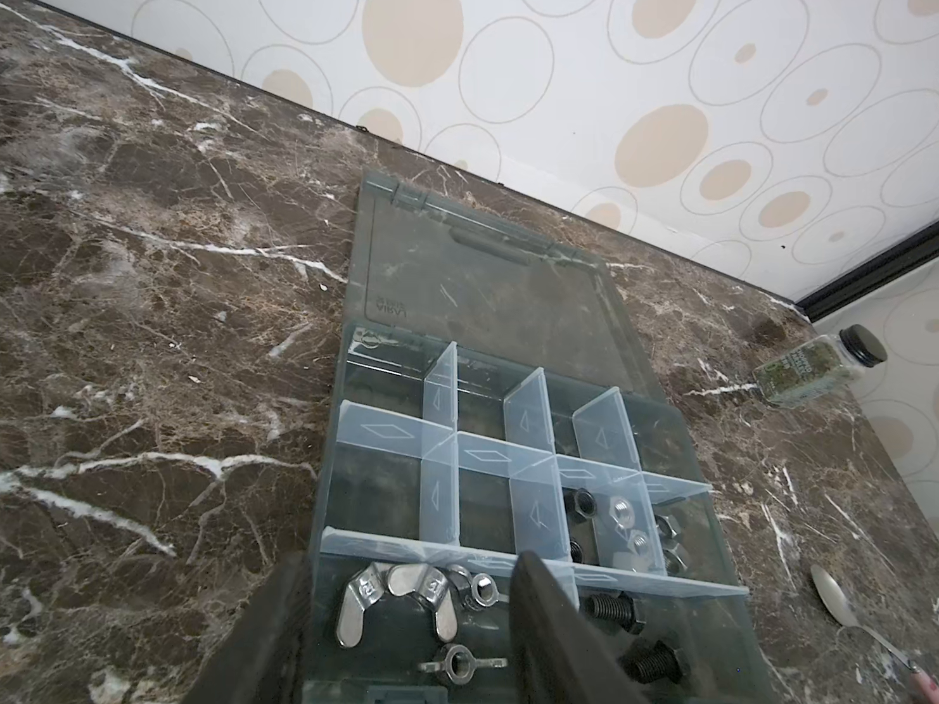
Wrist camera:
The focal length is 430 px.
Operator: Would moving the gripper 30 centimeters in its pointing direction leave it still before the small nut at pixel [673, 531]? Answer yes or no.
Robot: no
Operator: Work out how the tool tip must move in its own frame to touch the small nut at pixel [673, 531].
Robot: 20.8 centimeters to the right, 18.7 centimeters down and 16.8 centimeters forward
